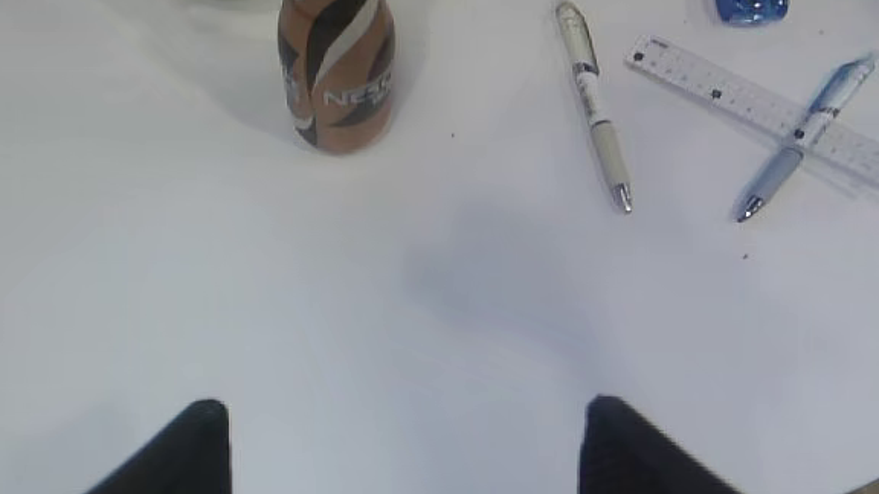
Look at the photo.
To line up with the white pen at pixel column 576, row 31, the gripper must shift right.
The brown Nescafe coffee bottle at pixel column 334, row 19 is positioned to the gripper's left.
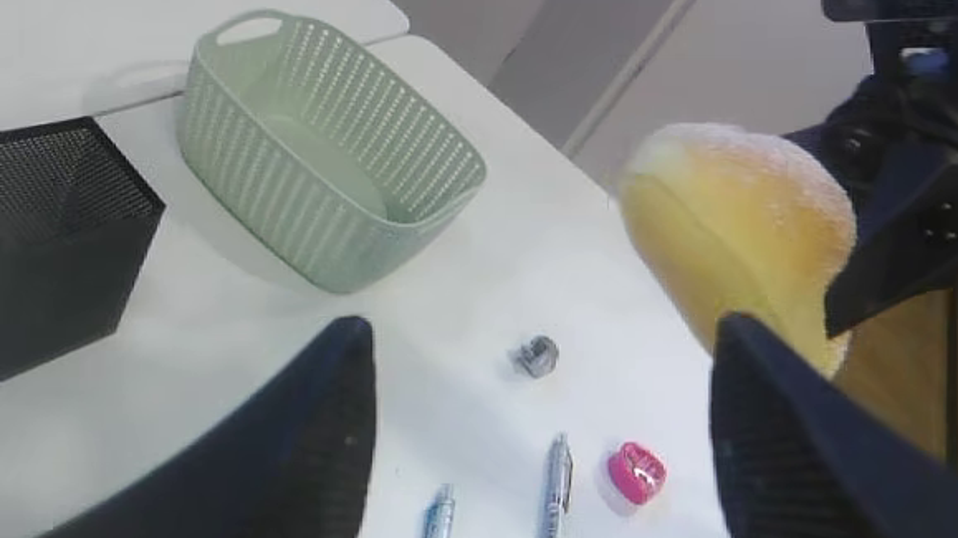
To line up with the bread at pixel column 740, row 222, the gripper must shift right.
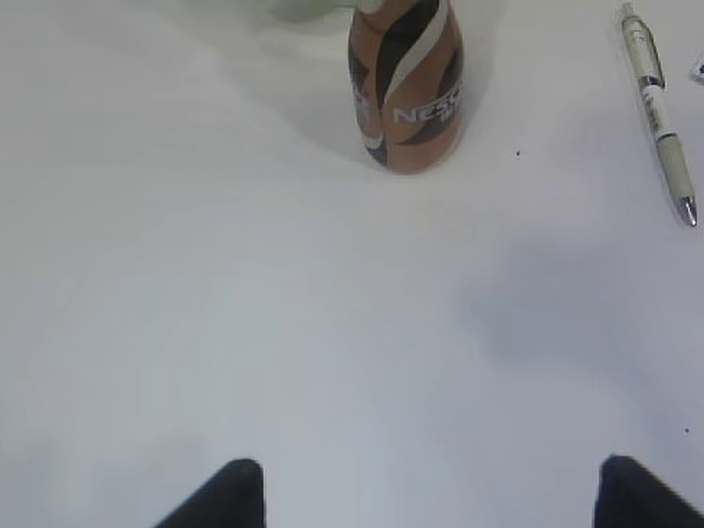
To line up with the white pen at pixel column 638, row 36, the gripper must shift right.
